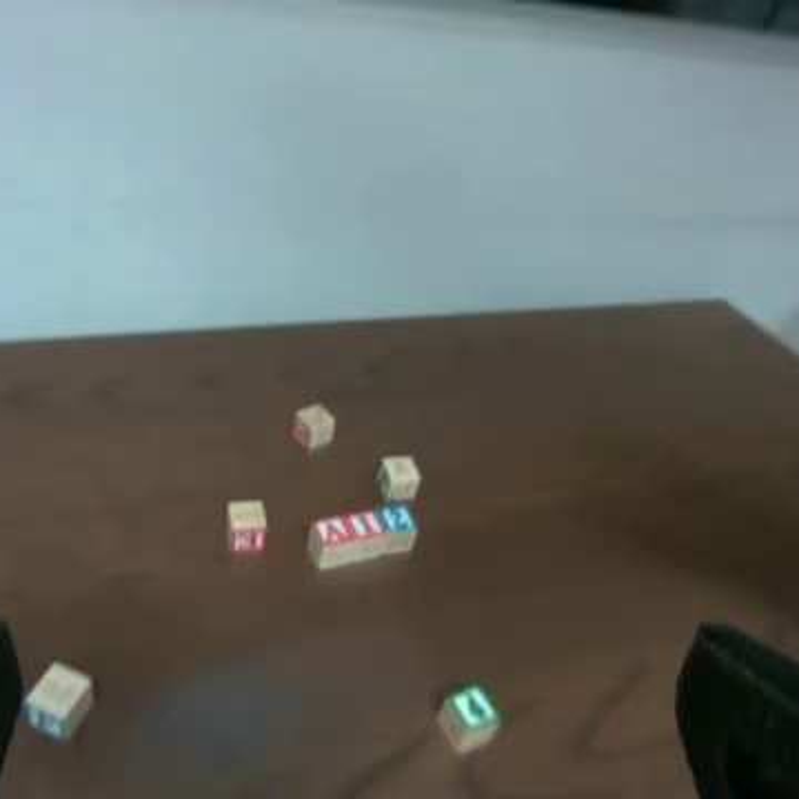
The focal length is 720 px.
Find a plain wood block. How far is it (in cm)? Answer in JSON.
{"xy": [58, 700], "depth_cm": 46.3}
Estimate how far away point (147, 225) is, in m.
0.805
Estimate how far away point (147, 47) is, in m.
0.705
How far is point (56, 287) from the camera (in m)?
0.813
